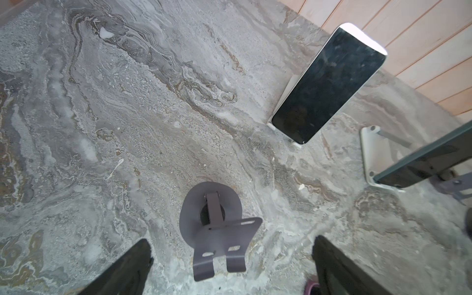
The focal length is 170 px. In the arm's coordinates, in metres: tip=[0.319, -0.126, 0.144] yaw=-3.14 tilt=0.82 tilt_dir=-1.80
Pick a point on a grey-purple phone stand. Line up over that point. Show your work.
Grey-purple phone stand: pixel (215, 231)
Going straight down, the gripper lands at: (215, 236)
Error right in the picture ≈ 0.000 m
Error up in the picture ≈ 0.004 m
Picture right, in the arm's axes = (cos(yaw), sin(yaw)) = (cos(-3.14), sin(-3.14)) = (-1.000, -0.002)
Picture up, in the arm's axes = (-sin(yaw), cos(yaw)) = (0.002, -1.000)
Move = error right * picture right + error up * picture up = 0.000 * (-1.000, -0.002) + 0.004 * (0.002, -1.000) = (0.000, -0.004) m
Goal = tip + move = (0.319, -0.126) + (0.000, -0.004) = (0.319, -0.130) m
Distance to move = sqrt(0.000^2 + (-0.004)^2) = 0.004 m
Lined up before moving (within 0.02 m)? 0.004 < 0.02, so yes
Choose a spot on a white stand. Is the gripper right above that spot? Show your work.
White stand: pixel (377, 159)
Going straight down, the gripper lands at: (215, 236)
Error right in the picture ≈ 0.323 m
Error up in the picture ≈ 0.107 m
Picture right, in the arm's axes = (cos(yaw), sin(yaw)) = (cos(-3.14), sin(-3.14)) = (-1.000, -0.002)
Picture up, in the arm's axes = (-sin(yaw), cos(yaw)) = (0.002, -1.000)
Move = error right * picture right + error up * picture up = 0.323 * (-1.000, -0.002) + 0.107 * (0.002, -1.000) = (-0.323, -0.108) m
Goal = tip + move = (0.319, -0.126) + (-0.323, -0.108) = (-0.004, -0.234) m
Distance to move = sqrt((-0.323)^2 + (-0.108)^2) = 0.341 m
Lined up (within 0.02 m)? 0.341 >= 0.02, so no
